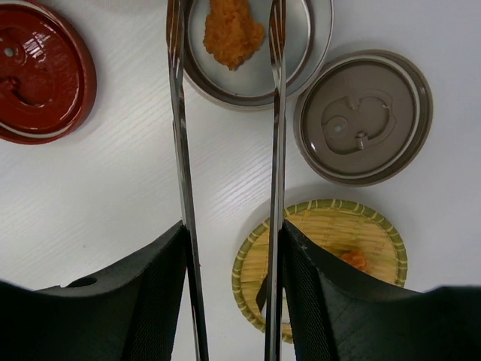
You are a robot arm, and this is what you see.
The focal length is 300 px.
The gripper's remaining advance to be level with the orange food chunk at (234, 37) is 132 mm.
The woven plate at (340, 226) has a depth from the camera of 288 mm.
The left/right displacement of the woven plate at (340, 226) relative to the tool tip is 102 mm right.
The straight-line distance between the gripper tips and the grey lid at (363, 119) is 176 mm.
